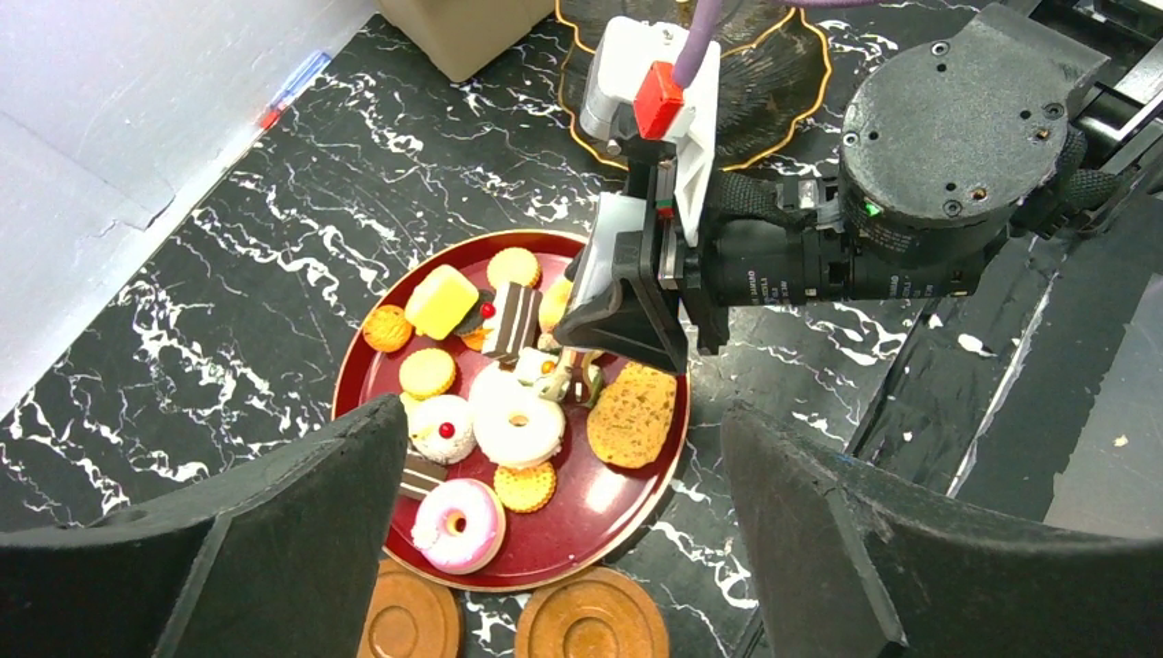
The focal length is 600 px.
A grasp on the pink doughnut located at (458,531) requires a jaw opening of about 66 millimetres.
Measured from the camera, the white doughnut located at (442,439) is 460 millimetres away.
